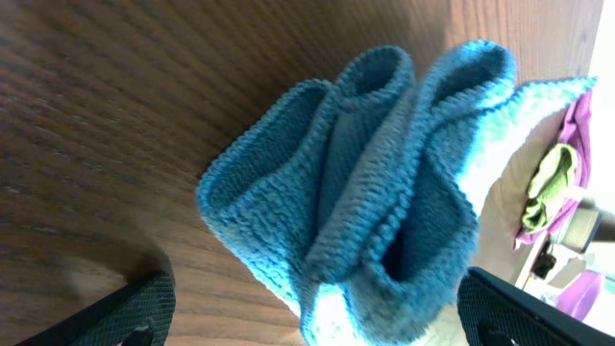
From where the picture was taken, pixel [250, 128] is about 0.10 m away.
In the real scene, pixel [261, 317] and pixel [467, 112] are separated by 0.12 m, point to point.
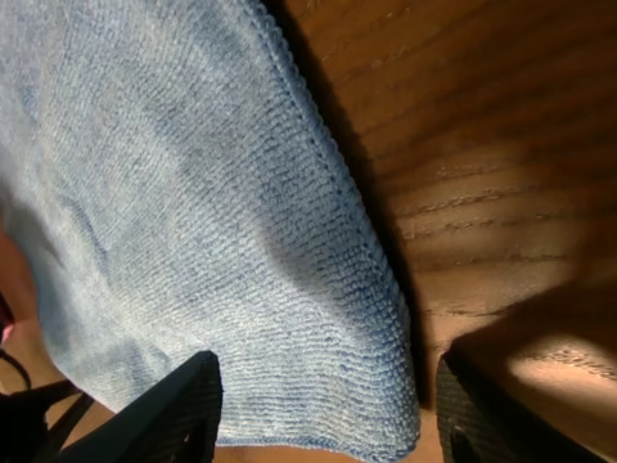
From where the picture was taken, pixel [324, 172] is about 0.09 m away.
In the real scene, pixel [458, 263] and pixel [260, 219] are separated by 0.05 m, point to point.
